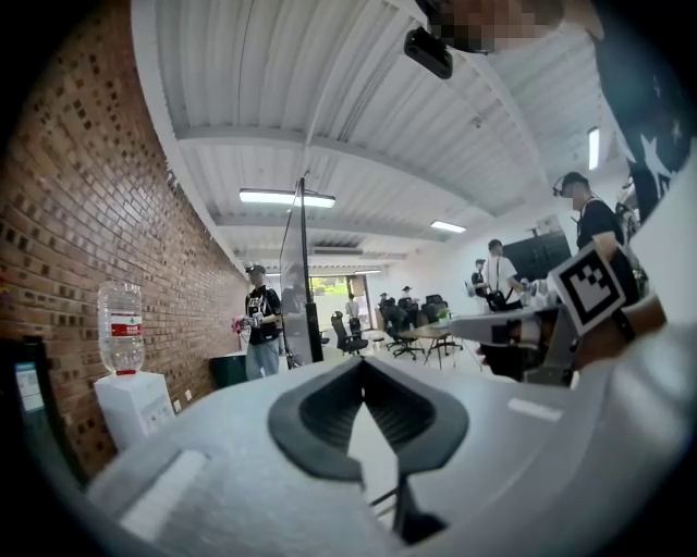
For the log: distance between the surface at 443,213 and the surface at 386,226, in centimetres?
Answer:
119.8 cm
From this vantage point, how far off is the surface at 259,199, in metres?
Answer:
1.468 m
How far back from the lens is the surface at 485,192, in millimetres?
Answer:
2209 mm
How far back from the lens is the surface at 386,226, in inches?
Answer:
128.3 in
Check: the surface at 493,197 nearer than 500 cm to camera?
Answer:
Yes
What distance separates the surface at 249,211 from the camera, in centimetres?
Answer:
214.8 cm
